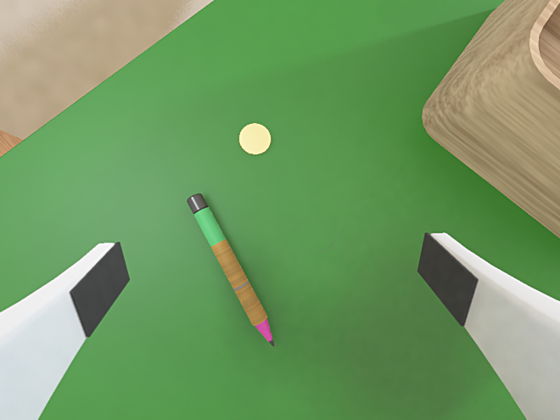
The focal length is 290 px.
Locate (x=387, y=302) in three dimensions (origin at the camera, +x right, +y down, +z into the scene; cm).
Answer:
(7.3, 6.3, 20.2)

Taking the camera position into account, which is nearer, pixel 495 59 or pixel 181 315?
pixel 495 59

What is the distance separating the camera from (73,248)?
18.1 centimetres

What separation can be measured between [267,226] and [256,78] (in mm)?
104

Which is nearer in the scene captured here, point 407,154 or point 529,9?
point 529,9

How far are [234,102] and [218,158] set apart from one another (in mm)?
41

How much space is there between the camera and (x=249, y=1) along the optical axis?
0.683 feet

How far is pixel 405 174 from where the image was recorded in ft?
0.692

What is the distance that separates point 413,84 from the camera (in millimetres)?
217

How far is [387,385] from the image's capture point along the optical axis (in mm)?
197

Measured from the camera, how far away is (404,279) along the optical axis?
205mm

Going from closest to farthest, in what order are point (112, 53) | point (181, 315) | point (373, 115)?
point (181, 315), point (373, 115), point (112, 53)

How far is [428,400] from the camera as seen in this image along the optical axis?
20.0 cm

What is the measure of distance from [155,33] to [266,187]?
51.0 cm

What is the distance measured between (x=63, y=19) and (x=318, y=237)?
47.4 centimetres

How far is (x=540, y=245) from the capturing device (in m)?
0.218

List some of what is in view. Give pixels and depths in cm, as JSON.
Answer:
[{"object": "coin", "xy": [254, 139], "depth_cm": 19.8}, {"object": "pen", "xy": [230, 265], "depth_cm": 18.1}]

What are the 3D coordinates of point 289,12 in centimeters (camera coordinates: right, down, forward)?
(0.7, -14.3, 21.1)
